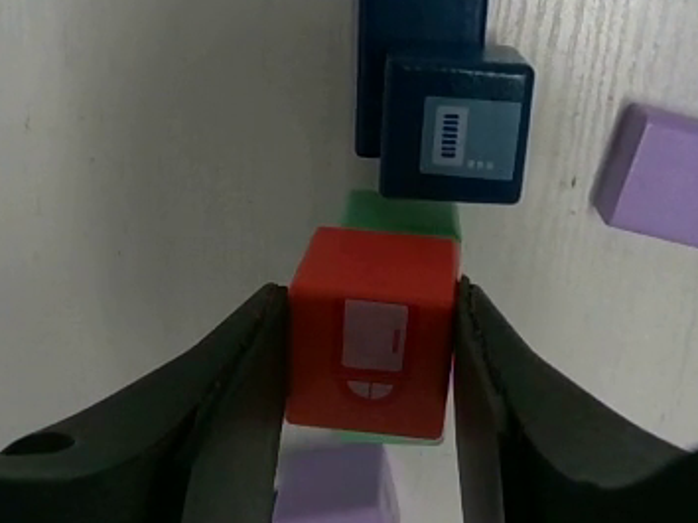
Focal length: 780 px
<question>Does the cube @ (454, 113) span less than 0.06 metres in width? Write 1 for yes and 0 for no.</question>
<answer>1</answer>
<question>From the camera's view, does the green block @ (367, 212) sit to the right or to the left of the purple block @ (677, 168)?</question>
<answer>left</answer>
<question>Looking at the picture, is the red-orange block @ (371, 293) down or up from the green block @ (367, 212)? Just say which.</question>
<answer>down</answer>
<question>In this wrist photo, which way must the cube @ (454, 113) be shifted sideways to sit at the horizontal centre?</question>
<answer>left</answer>
<question>The location of the red-orange block @ (371, 293): how do I move the purple block @ (677, 168) there, using the camera's left/right, up/down and forward/back? Answer in m.</question>
<answer>0.073 left / 0.025 down / 0.055 back</answer>
<question>Considering only the image's vertical axis, to reach the red-orange block @ (371, 293), which way does the cube @ (454, 113) need to move?</question>
<answer>down</answer>
